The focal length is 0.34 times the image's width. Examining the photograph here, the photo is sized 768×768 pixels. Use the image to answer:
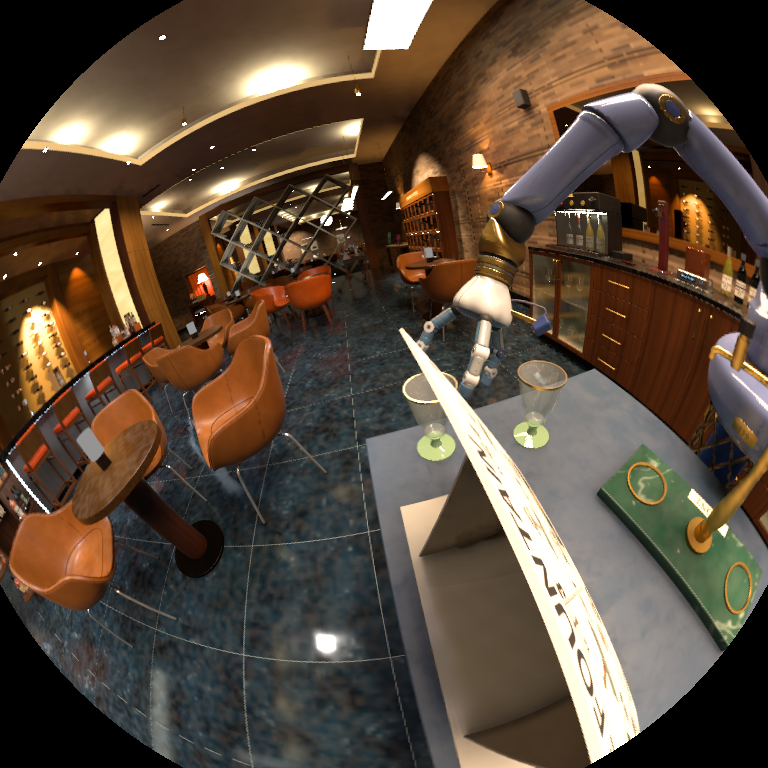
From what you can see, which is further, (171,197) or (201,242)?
(201,242)

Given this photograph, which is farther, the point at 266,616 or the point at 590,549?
the point at 266,616

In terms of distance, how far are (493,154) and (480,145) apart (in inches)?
14.47

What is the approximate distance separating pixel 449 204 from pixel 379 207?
5.648 m

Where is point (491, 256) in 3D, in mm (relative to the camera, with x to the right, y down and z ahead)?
(145, -172, 303)

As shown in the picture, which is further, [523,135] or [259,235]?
[259,235]

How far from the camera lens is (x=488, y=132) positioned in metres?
2.142

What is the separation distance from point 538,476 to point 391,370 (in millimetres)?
2000

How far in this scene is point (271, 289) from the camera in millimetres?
4462

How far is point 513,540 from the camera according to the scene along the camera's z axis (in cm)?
6.1

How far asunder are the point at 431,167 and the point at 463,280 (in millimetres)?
4164

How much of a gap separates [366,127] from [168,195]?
610.2cm

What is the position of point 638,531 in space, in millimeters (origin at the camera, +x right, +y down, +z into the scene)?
(341, 198, 188)

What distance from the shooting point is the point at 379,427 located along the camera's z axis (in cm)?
170.3

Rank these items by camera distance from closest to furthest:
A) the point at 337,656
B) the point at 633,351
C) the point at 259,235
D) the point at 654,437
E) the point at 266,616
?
the point at 654,437, the point at 337,656, the point at 266,616, the point at 633,351, the point at 259,235

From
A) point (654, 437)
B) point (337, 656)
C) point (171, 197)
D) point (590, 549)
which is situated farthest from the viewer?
point (171, 197)

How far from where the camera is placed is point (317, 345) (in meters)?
3.243

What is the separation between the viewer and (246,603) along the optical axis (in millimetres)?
777

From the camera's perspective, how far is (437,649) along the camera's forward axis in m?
0.172

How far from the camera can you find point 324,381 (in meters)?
2.388

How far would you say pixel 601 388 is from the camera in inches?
17.91

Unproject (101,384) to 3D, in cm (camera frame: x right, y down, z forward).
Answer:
(-384.7, 0.7, 204.5)

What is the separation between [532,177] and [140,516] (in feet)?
5.479
